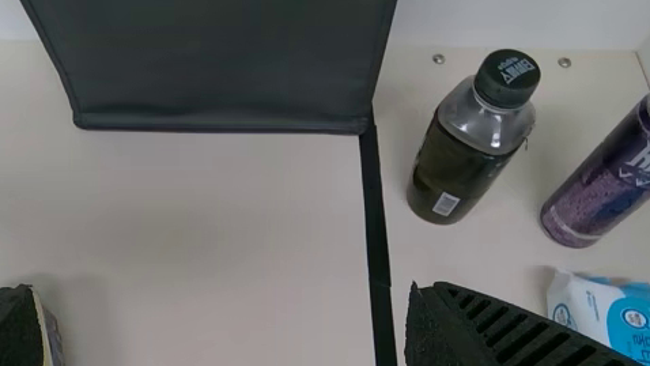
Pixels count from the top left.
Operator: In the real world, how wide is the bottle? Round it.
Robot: 7 centimetres
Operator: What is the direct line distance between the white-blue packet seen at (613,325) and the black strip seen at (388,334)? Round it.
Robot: 18 centimetres
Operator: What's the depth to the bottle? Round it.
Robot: 40 centimetres
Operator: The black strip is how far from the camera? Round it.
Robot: 46 centimetres
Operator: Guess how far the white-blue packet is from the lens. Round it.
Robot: 42 centimetres
